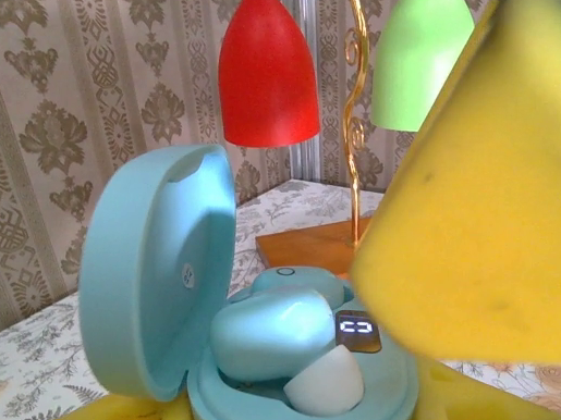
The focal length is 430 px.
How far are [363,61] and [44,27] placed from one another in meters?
0.304

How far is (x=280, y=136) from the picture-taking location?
0.336 meters

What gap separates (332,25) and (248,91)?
0.443 metres

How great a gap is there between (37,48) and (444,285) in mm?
476

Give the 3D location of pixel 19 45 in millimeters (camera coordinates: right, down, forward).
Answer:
(-239, -151, 403)

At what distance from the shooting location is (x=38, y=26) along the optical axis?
413 mm

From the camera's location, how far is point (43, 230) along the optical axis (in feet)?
1.453

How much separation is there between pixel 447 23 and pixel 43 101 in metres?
0.373

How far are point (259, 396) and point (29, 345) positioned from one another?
0.402 meters

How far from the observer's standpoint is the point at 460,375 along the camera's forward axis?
7.3 centimetres

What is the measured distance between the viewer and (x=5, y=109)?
1.314 feet

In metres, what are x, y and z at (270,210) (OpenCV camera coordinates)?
(-0.014, 0.001, 0.642)

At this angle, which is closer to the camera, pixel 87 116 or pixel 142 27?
pixel 87 116

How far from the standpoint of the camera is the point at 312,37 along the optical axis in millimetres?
718

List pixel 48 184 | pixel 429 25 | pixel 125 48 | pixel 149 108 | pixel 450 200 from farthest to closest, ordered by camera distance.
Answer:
pixel 149 108
pixel 125 48
pixel 48 184
pixel 429 25
pixel 450 200

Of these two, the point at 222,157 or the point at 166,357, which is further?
the point at 222,157

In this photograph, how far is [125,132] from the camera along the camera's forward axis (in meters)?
0.506

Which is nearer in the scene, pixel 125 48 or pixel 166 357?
pixel 166 357

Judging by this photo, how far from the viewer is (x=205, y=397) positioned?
63 mm

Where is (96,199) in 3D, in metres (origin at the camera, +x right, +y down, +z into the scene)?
(-0.207, -0.011, 0.487)

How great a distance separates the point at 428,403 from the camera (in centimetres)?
6.5

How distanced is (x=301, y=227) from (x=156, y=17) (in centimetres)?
31.3

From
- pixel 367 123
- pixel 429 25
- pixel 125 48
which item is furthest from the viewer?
pixel 367 123
